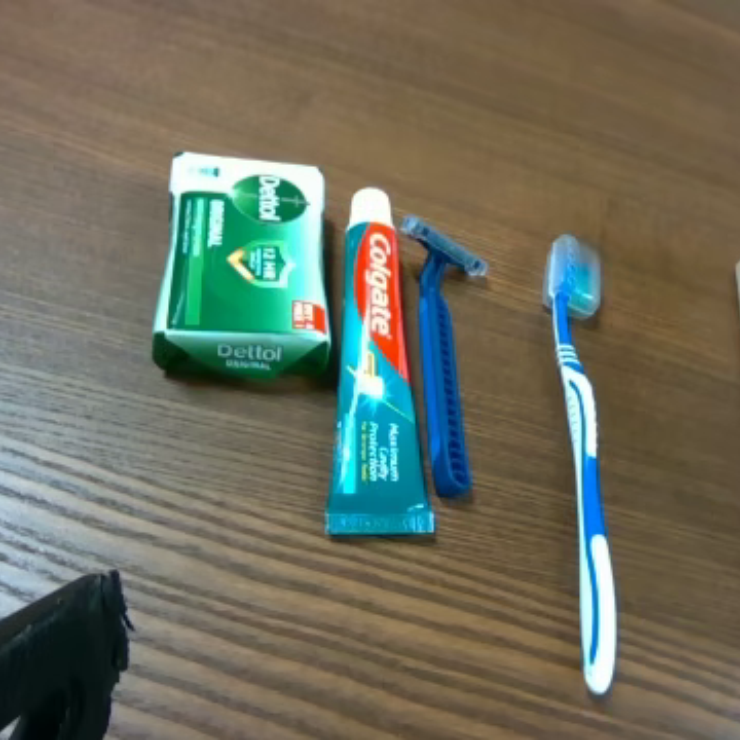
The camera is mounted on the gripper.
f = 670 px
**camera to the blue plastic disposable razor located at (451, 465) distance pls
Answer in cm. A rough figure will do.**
about 23 centimeters

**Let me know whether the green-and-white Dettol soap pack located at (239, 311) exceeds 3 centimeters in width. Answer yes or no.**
yes

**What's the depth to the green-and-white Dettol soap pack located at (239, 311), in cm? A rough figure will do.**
about 22 centimeters

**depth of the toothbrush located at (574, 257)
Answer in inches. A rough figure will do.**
about 12 inches

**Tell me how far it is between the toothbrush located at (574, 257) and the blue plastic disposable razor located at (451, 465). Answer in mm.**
about 121 millimeters

